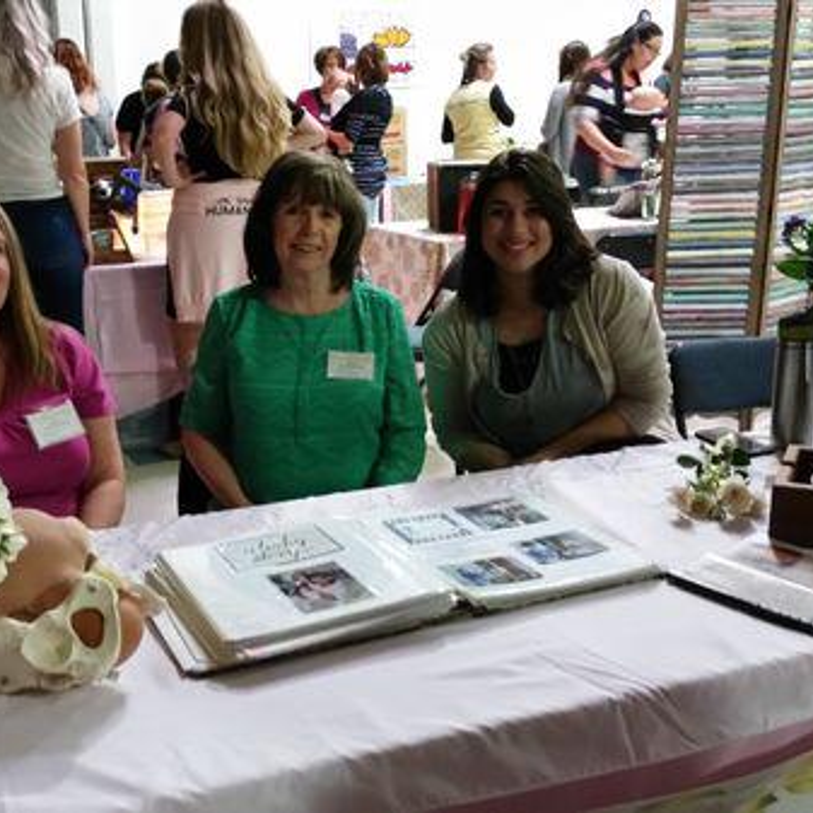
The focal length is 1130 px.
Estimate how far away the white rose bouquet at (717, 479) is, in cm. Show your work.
Opposite edges: (671, 500), (763, 500)
True size ≈ 13.2 cm
Size in the image = 763 - 671 = 92 px
Depth = focal length * true size / size in the image = 1130 * 13.2 / 92 = 162.1 cm
